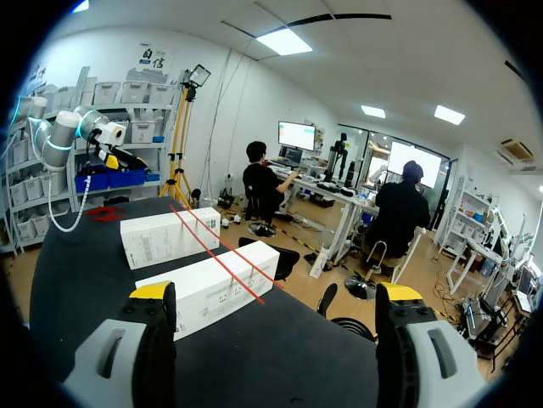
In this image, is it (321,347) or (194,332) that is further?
(321,347)

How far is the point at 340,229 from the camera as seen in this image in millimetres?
1793

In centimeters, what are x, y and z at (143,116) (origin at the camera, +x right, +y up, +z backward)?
(-125.0, 86.0, -117.9)

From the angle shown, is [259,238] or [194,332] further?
[259,238]

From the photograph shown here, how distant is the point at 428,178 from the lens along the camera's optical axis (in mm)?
1322

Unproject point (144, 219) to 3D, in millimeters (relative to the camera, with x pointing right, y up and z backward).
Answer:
(-327, -29, -357)

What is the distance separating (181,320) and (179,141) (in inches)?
97.68

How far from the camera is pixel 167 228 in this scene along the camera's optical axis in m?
0.372

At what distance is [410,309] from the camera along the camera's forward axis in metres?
0.054

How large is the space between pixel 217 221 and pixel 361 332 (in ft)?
2.637

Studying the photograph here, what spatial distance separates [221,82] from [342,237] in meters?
2.772

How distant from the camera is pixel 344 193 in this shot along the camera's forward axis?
171.3 cm

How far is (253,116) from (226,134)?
650 mm

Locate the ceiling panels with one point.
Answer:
[284,41]

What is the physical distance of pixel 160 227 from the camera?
357 millimetres

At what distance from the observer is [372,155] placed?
5.019 meters

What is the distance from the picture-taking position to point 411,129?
3475mm

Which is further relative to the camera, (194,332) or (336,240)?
(336,240)
